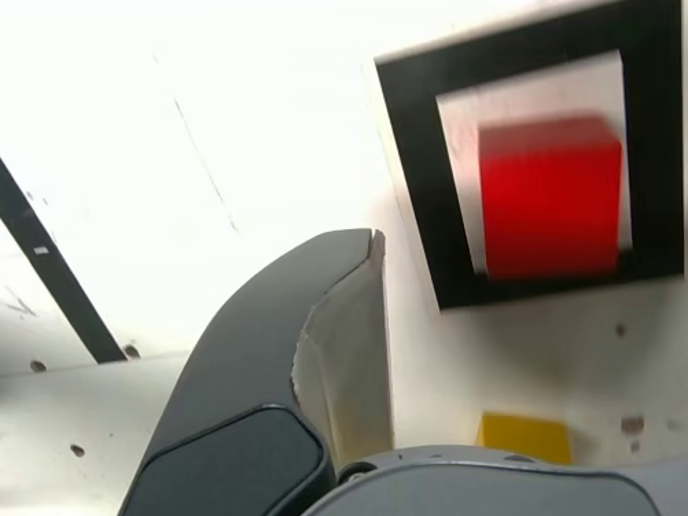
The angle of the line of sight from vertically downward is 31°.
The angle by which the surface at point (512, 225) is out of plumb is 88°.
